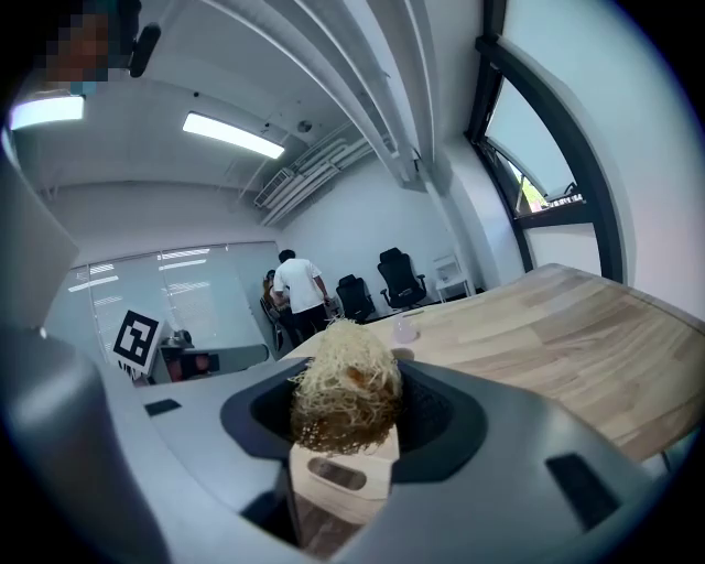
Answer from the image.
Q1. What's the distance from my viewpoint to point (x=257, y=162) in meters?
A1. 2.27 m

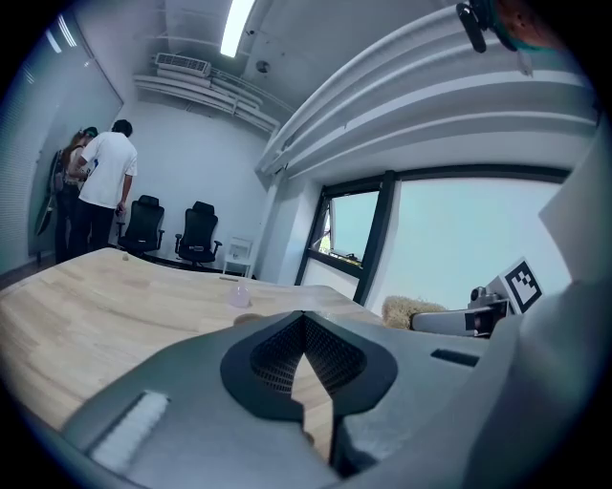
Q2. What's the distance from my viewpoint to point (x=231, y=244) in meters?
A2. 2.31 m

